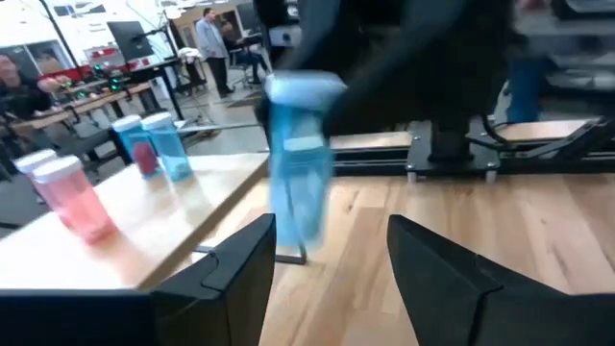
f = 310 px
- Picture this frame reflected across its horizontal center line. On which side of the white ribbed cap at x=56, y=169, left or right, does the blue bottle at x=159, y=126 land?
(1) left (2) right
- (2)
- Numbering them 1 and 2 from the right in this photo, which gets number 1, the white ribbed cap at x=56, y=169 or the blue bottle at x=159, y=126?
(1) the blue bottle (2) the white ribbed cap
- (1)
